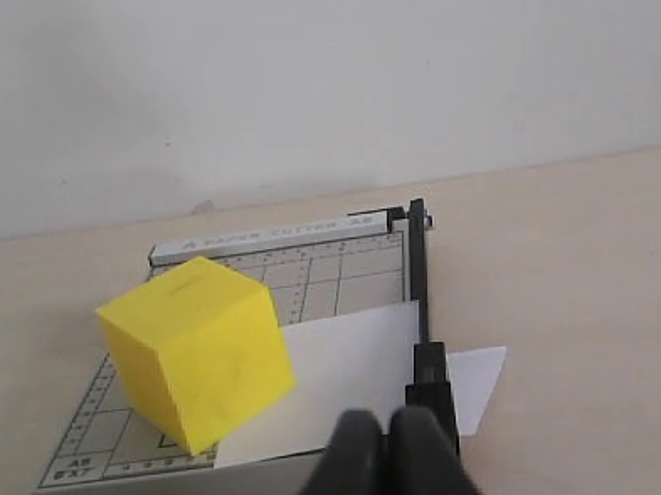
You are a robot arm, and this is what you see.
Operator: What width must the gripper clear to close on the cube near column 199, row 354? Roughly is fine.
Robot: 8 cm
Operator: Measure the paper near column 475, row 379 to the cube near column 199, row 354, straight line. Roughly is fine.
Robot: 16 cm
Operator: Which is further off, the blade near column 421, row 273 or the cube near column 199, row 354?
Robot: the blade
